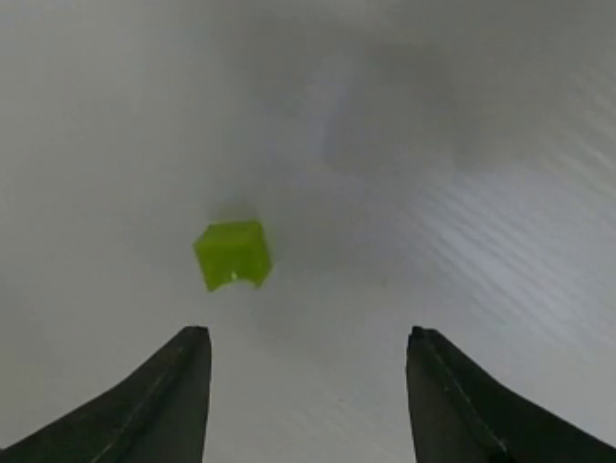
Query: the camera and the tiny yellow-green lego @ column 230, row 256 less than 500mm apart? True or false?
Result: true
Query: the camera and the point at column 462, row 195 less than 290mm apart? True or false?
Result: true
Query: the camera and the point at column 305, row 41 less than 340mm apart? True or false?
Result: true
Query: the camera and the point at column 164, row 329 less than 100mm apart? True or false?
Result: false
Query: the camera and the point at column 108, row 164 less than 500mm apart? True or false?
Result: true
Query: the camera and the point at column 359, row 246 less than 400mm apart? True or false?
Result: true
